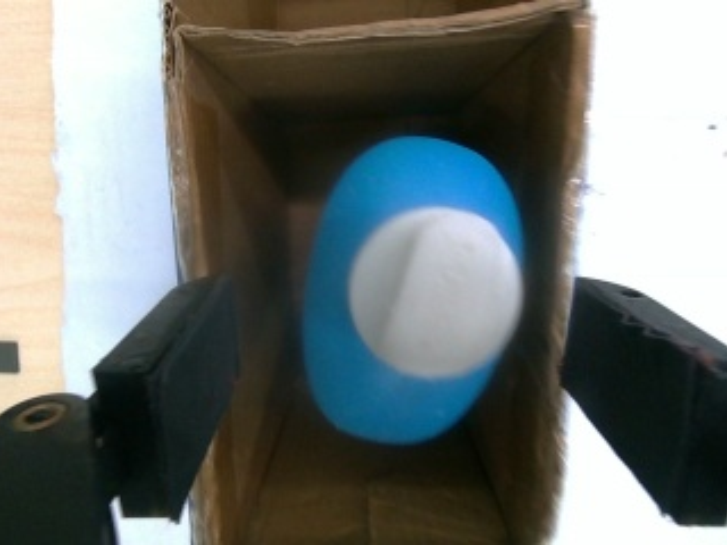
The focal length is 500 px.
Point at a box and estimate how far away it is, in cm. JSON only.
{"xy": [305, 78], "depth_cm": 15.6}
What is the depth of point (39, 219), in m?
0.307
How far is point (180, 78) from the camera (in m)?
0.116
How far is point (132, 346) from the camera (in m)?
0.071
